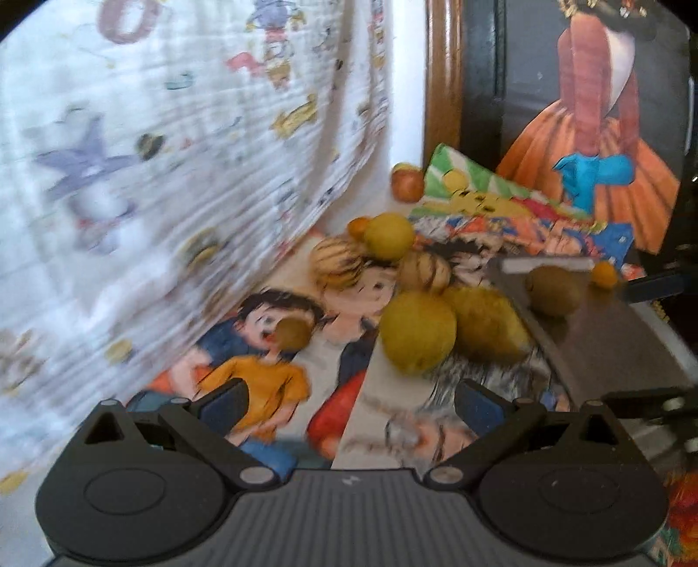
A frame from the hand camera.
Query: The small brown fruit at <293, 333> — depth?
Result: Depth: 24.3 cm.
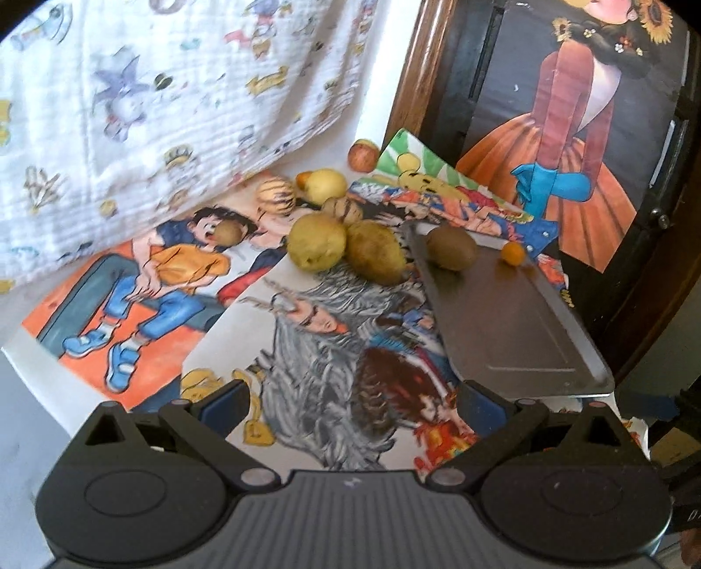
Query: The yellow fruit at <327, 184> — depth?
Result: Depth: 41.7 cm.
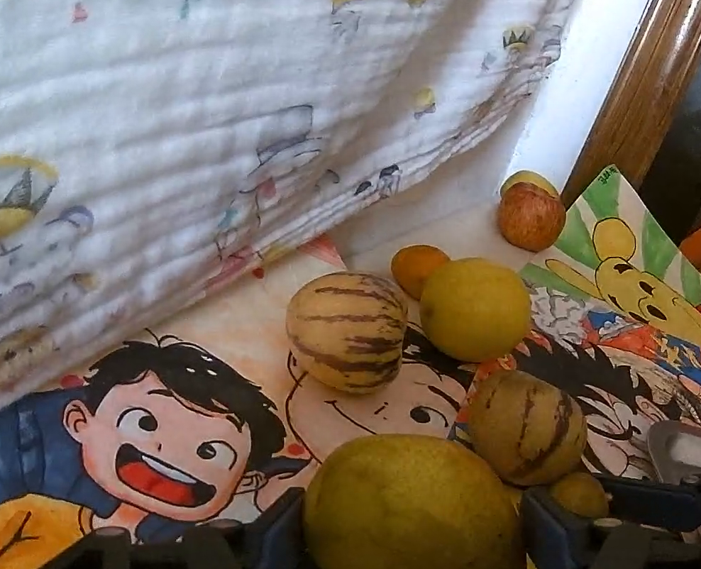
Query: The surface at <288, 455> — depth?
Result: Depth: 18.6 cm.
